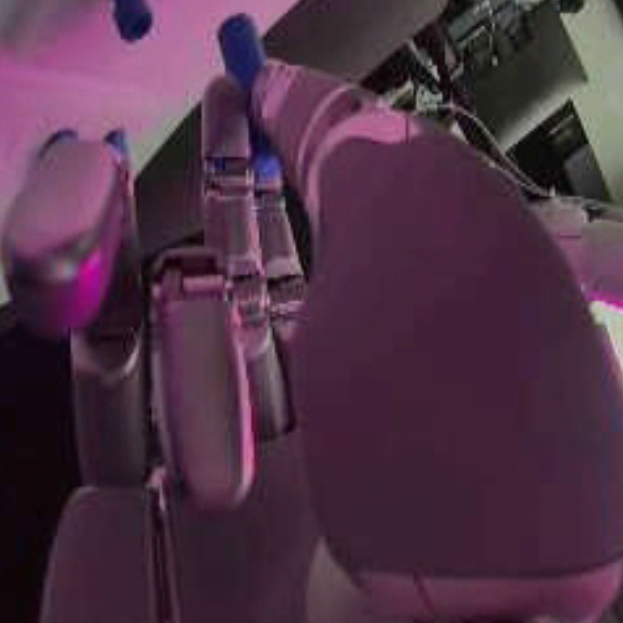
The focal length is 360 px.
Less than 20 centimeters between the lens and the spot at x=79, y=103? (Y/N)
Y.

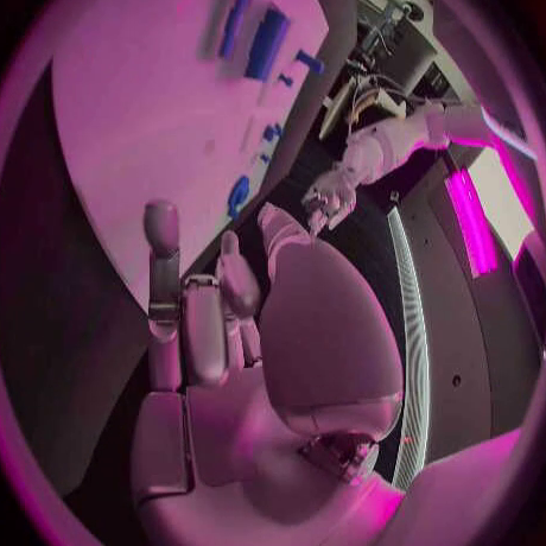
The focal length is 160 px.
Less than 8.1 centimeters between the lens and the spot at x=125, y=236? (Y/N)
N.

